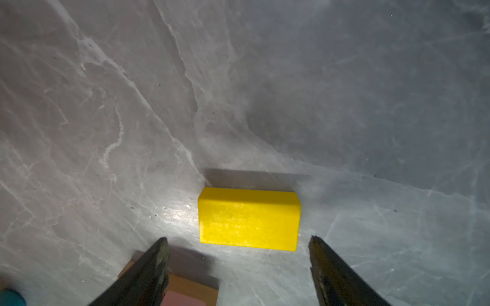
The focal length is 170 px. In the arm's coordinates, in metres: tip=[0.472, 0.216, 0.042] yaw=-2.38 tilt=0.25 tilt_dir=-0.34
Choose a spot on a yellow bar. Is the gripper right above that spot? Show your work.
Yellow bar: at (249, 218)
Spot straight below the gripper: (239, 232)
Error right in the picture ~ 0.006 m
Error up in the picture ~ 0.009 m
Picture right, in the arm's axes = (cos(yaw), sin(yaw)) = (cos(-2.38), sin(-2.38)) = (-0.724, -0.690)
Picture up, in the arm's axes = (-sin(yaw), cos(yaw)) = (0.690, -0.724)
Move = error right * picture right + error up * picture up = 0.006 * (-0.724, -0.690) + 0.009 * (0.690, -0.724) = (0.002, -0.011) m
Target = tip + move = (0.472, 0.216) + (0.002, -0.011) = (0.474, 0.205) m
Length of the move = sqrt(0.002**2 + (-0.011)**2) = 0.011 m
Lined up (within 0.02 m)? 0.011 < 0.02, so yes
